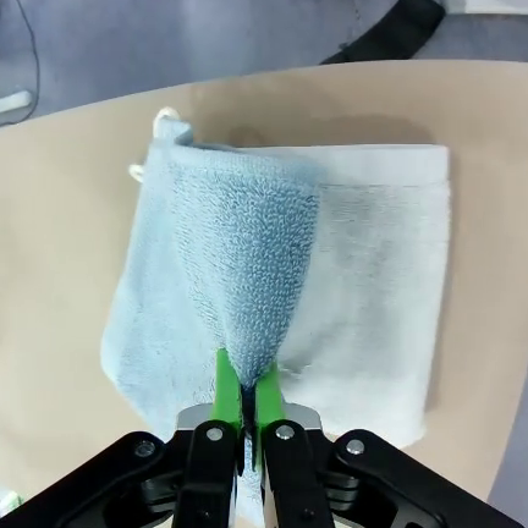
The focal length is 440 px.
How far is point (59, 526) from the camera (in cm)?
7.3
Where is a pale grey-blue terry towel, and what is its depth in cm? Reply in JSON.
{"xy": [296, 257], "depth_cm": 12.8}
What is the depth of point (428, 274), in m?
0.218
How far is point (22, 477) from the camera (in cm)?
61.9
